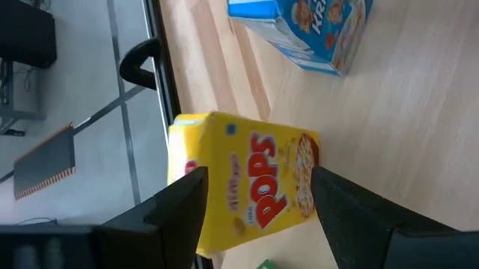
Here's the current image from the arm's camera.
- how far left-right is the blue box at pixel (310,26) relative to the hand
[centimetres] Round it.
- right 3 centimetres
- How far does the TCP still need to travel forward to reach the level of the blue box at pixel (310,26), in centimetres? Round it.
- 6 centimetres
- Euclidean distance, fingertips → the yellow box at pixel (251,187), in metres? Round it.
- 0.04 metres
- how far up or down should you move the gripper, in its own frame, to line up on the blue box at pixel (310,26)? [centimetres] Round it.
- up 7 centimetres
